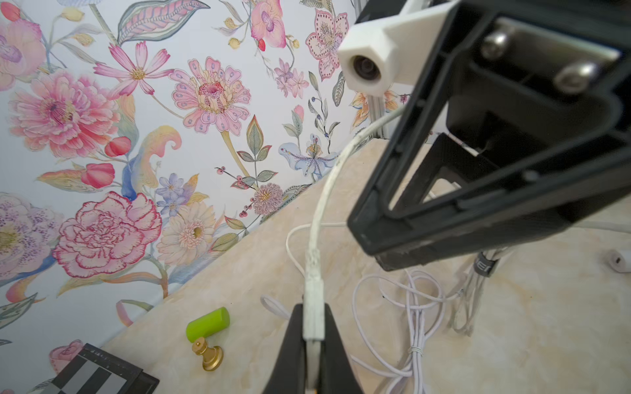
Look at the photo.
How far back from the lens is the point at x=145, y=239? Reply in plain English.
The distance between the lens and the point at x=145, y=239 is 0.430 meters.
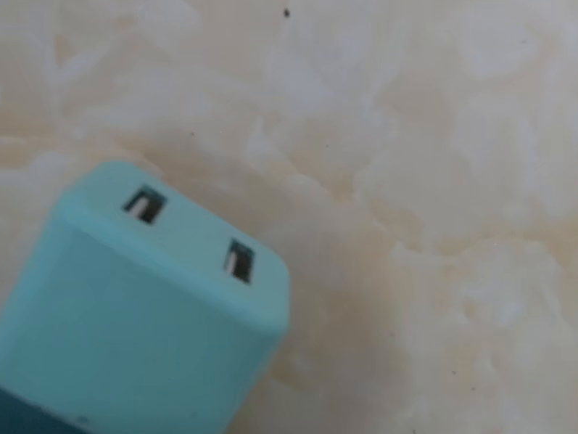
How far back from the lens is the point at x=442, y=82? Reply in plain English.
The distance between the lens and the point at x=442, y=82 is 0.126 meters.
